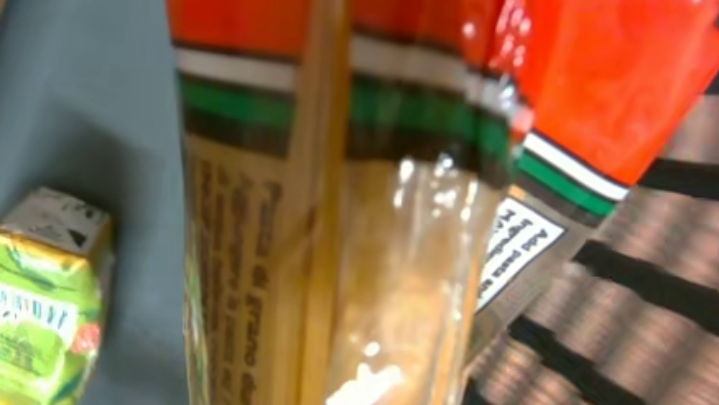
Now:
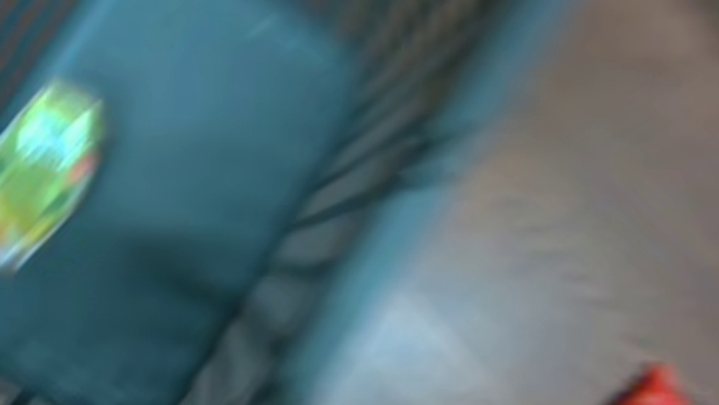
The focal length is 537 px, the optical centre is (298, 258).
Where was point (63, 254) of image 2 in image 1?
[115, 364]
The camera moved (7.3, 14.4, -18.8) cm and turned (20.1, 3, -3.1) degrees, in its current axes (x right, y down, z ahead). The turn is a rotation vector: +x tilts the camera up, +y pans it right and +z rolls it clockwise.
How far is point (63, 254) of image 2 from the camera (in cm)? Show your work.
In image 1: (115, 364)
Lens distortion: small
Corrected for the turn = (115, 364) rotated by (-20.1, -3, 3.1) degrees = (41, 576)
Parallax in y = 576 - 254 = 322 px
Pixels from centre = 576 - 258 = 318 px
Depth = (focal length * move down - pixels from centre * move ahead) / parallax = (537 * 14.4 - 318 * (-18.8)) / 322 = (7732.8 - (-5978.4)) / 322 = 13711.2 / 322 = 42.6 cm
